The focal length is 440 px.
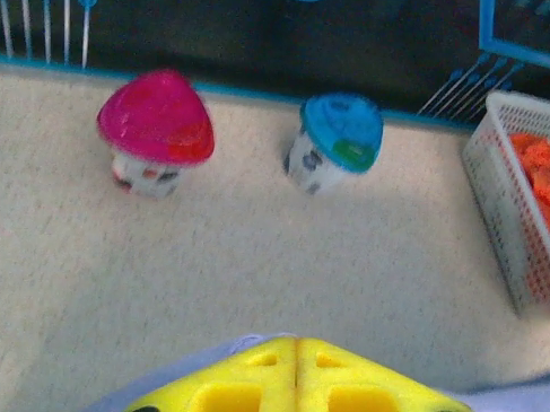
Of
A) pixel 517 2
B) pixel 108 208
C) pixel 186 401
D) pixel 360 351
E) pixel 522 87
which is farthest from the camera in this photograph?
pixel 522 87

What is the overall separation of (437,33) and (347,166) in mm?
252

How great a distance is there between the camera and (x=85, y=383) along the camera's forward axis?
361 mm

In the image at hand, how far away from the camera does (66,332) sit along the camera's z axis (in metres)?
0.372

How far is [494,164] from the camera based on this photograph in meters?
0.611

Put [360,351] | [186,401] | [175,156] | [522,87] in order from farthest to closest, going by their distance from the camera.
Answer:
[522,87]
[360,351]
[175,156]
[186,401]

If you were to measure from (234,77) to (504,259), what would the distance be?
445 millimetres

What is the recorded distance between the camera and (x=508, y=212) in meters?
0.587

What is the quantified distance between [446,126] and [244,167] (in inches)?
15.31

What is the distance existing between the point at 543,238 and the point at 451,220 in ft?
0.409

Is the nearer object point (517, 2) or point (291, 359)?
point (291, 359)

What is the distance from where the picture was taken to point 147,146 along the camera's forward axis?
0.364 m

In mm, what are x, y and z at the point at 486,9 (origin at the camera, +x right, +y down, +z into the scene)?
(266, -248, 538)

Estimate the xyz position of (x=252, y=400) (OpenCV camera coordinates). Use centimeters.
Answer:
(-0.4, 3.1, 7.1)

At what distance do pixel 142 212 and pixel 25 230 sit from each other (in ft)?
0.341

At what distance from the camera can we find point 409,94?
0.663 meters

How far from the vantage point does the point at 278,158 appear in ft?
1.796

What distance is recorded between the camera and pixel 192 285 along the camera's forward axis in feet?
1.418

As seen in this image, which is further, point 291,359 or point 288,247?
point 288,247

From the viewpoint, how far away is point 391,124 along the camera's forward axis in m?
0.665

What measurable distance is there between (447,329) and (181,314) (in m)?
0.321

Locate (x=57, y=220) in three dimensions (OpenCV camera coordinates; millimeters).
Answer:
(-202, 14, 412)

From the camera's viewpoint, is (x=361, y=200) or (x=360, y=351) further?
(x=361, y=200)
